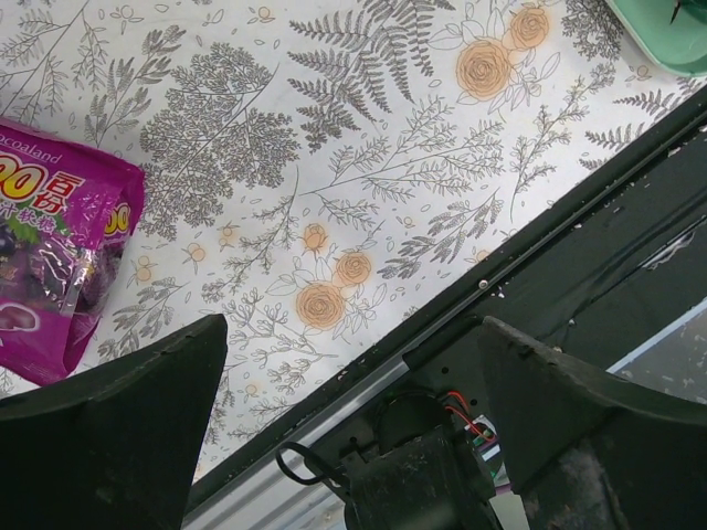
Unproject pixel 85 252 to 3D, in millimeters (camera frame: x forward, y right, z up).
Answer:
(275, -173, 11)

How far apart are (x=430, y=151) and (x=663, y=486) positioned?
28.7 cm

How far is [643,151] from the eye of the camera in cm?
32.4

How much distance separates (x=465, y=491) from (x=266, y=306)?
0.20 m

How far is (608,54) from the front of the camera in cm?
30.6

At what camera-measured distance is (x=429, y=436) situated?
25.8 cm

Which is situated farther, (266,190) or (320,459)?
(320,459)

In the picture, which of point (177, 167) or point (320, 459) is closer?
point (177, 167)

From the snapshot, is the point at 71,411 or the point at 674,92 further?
the point at 674,92

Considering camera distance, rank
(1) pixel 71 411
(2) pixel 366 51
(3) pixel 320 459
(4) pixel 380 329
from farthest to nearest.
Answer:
1. (3) pixel 320 459
2. (4) pixel 380 329
3. (2) pixel 366 51
4. (1) pixel 71 411

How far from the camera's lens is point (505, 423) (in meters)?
0.12

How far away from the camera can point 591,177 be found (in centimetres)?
32.8

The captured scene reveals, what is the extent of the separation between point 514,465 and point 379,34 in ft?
0.94

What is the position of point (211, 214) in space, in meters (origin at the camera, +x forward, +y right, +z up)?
(0.330, -0.110, 0.042)

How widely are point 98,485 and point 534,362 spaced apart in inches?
3.66

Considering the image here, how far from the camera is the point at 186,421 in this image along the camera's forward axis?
0.373ft

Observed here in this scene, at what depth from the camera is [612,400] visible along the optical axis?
7.6 cm

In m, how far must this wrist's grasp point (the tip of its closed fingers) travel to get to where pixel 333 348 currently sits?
0.22

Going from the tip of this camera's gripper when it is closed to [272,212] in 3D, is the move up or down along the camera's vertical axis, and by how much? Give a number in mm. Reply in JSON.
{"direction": "up", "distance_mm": 63}

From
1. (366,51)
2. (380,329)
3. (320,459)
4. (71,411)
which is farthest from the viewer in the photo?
(320,459)

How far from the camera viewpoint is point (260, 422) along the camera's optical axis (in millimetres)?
376

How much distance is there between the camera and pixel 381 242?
0.34m

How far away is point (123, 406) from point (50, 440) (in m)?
0.02

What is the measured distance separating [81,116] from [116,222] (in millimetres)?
89

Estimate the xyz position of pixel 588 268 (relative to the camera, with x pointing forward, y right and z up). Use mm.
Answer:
(344, 187, 0)

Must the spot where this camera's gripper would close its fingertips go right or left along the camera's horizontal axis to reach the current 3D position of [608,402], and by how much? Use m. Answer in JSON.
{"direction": "right", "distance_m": 0.046}

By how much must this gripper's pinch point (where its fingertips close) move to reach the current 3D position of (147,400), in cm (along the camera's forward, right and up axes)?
(-5.7, -4.3, -0.9)
